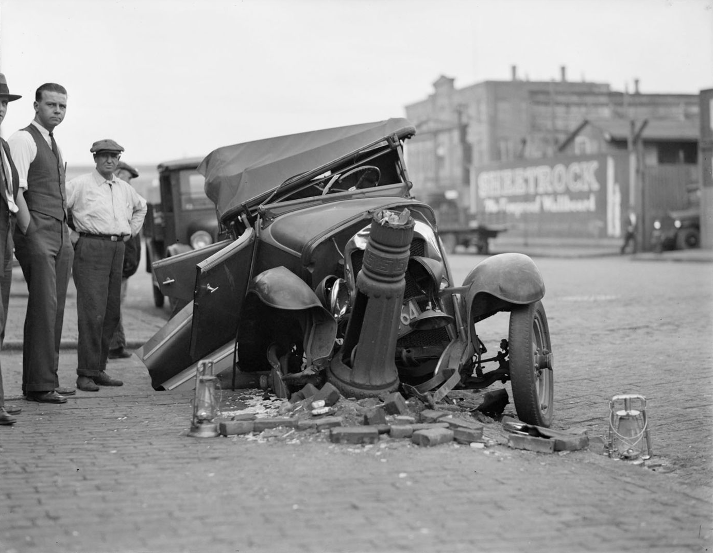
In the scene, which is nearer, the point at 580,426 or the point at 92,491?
the point at 92,491

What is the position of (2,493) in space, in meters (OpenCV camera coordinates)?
(-1.53, 0.93, 4.04)

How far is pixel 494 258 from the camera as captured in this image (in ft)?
20.1

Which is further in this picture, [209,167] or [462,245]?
[462,245]

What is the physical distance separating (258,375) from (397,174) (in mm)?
2064

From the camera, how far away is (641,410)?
17.6 feet

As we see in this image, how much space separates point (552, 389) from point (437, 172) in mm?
61143

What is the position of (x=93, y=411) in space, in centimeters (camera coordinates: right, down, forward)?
(-176, 90, 626)

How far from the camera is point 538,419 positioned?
18.8 feet

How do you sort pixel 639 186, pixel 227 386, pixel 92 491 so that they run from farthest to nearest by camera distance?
1. pixel 639 186
2. pixel 227 386
3. pixel 92 491

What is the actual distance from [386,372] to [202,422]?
1.18 meters

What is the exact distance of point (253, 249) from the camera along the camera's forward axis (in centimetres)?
674

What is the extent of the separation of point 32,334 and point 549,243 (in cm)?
3823

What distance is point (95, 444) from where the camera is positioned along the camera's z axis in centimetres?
512

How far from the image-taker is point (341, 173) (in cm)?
763

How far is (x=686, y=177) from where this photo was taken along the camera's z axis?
38.3 metres

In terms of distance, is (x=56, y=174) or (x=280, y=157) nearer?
(x=56, y=174)

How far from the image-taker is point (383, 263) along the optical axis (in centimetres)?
546

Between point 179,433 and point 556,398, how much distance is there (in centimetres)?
299

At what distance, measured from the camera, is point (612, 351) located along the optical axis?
30.5 feet

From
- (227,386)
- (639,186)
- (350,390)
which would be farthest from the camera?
(639,186)

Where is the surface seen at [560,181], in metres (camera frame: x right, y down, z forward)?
(9.67, -4.50, 44.38)

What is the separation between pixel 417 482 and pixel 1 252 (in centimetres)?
286
